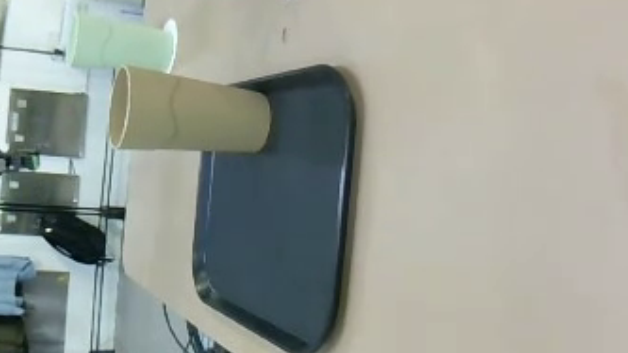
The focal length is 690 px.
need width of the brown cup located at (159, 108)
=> 68 millimetres
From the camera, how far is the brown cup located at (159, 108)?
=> 649 millimetres
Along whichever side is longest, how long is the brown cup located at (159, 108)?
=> 169 millimetres
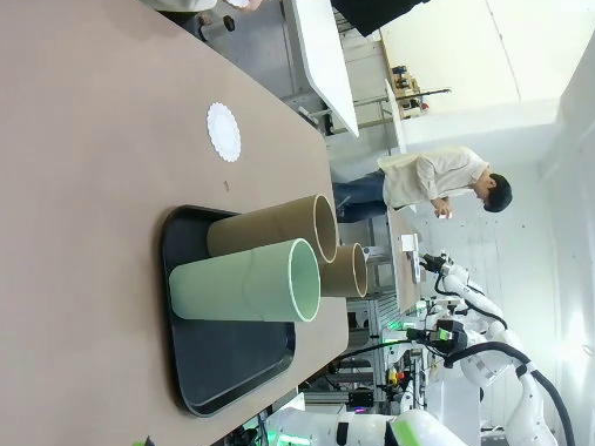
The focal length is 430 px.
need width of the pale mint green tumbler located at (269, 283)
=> 71 millimetres
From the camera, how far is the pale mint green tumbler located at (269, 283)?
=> 408 millimetres
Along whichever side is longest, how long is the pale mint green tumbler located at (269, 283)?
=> 170 millimetres
